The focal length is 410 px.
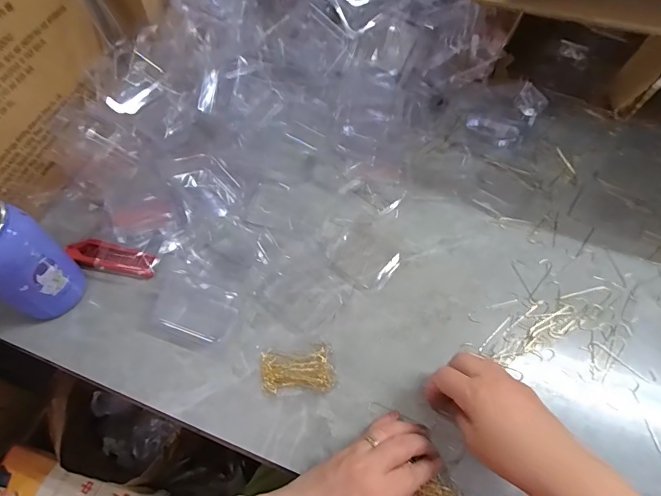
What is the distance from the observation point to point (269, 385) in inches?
15.44

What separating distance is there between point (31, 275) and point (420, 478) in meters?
0.397

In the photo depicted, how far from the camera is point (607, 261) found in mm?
490

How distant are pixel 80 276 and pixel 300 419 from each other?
0.301 meters

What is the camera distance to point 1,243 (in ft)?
1.099

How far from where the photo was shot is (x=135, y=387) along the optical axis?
1.292 ft

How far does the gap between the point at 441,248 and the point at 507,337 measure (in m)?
0.125

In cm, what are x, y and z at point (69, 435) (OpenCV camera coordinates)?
(-43.0, 30.8, 61.6)

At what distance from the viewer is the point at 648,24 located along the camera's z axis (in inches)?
16.76

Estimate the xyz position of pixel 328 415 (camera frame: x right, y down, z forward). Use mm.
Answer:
(-3, 163, 383)

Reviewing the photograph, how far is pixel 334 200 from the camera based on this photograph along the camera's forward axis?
52.8 cm

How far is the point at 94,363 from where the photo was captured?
0.408 metres

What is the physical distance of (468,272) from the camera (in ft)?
1.569

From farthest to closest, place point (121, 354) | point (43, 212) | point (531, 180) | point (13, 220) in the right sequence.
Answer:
point (531, 180) → point (43, 212) → point (121, 354) → point (13, 220)

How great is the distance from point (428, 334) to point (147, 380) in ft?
0.975

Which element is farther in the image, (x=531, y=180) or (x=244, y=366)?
(x=531, y=180)

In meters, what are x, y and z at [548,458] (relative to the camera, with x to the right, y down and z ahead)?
(0.153, 0.149, 0.289)

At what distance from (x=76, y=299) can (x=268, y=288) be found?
21.7 cm

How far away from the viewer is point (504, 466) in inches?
11.64

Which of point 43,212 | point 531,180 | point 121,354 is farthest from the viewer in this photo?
point 531,180

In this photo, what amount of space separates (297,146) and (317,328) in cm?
25.1

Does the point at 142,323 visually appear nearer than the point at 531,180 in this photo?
Yes

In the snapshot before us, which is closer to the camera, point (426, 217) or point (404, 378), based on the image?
point (404, 378)
